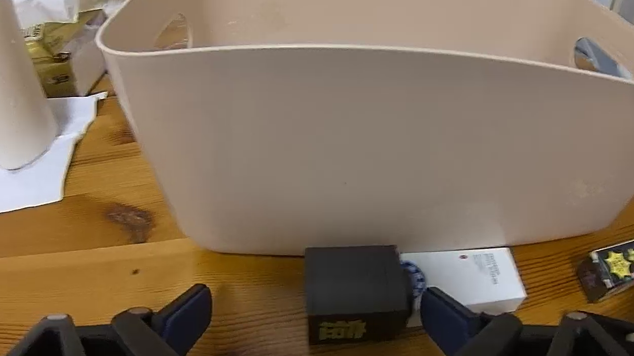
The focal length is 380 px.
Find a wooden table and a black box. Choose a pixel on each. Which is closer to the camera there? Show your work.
Wooden table: at (62, 276), depth ≈ 18.0 cm
Black box: at (357, 296), depth ≈ 14.8 cm
Depths: 14.8 < 18.0
Closer: black box
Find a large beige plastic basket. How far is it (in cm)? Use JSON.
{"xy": [392, 134], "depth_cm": 12.0}
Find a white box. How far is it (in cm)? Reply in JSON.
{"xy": [489, 281], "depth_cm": 17.1}
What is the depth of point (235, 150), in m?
0.12
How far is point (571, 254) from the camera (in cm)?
19.8
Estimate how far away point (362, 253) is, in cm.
16.1
